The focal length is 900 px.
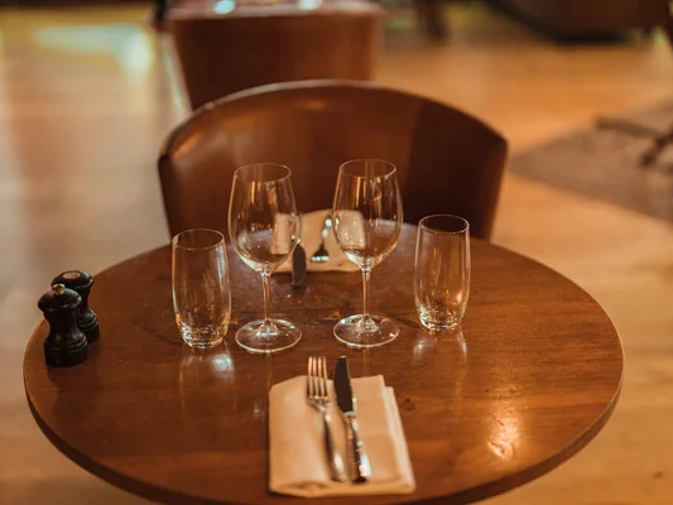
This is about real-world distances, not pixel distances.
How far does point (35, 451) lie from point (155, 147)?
7.78 ft

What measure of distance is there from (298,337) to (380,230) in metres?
0.19

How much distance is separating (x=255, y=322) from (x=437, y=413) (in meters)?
0.32

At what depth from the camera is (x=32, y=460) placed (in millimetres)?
2100

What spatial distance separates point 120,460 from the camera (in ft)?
3.27

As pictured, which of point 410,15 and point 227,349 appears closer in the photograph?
point 227,349

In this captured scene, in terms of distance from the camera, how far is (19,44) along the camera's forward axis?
6278mm

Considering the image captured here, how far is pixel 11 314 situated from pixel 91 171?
54.4 inches

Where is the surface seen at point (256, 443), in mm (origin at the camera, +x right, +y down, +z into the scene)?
(-90, 216, 1022)

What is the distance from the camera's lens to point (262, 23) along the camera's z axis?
3.23 m

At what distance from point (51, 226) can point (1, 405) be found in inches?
49.3

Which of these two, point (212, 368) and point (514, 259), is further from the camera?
point (514, 259)

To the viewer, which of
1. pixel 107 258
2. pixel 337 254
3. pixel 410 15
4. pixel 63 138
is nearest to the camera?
pixel 337 254

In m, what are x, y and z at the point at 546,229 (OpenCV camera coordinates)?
(0.79, -0.09, 3.39)

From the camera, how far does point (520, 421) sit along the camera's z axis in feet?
3.50

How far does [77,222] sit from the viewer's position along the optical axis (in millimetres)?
3450

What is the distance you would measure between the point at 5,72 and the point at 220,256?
195 inches

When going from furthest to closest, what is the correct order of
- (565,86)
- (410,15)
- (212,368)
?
(410,15) > (565,86) > (212,368)

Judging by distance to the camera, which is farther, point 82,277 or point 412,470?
point 82,277

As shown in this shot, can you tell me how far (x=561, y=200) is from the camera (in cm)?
368

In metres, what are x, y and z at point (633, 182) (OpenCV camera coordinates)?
(1.26, -0.30, 3.84)

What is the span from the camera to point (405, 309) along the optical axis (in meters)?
1.32

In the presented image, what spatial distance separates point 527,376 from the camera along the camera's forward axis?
1.15 metres
